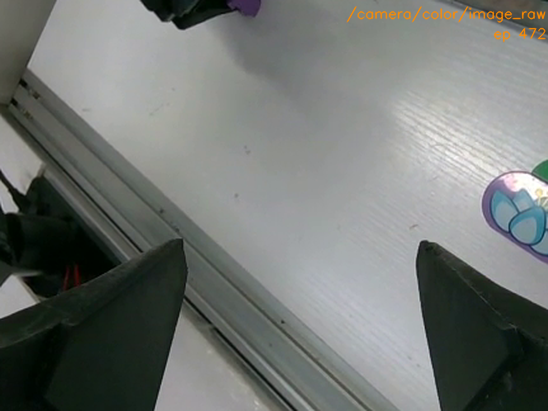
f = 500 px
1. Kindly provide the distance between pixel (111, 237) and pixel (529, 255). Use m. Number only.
0.392
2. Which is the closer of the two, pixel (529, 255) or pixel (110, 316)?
pixel (110, 316)
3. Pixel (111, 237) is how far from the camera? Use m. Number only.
0.520
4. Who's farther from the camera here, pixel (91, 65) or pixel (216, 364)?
pixel (91, 65)
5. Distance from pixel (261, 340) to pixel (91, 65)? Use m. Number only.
0.377
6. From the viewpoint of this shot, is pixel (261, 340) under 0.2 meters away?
No
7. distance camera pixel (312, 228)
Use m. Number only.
0.385
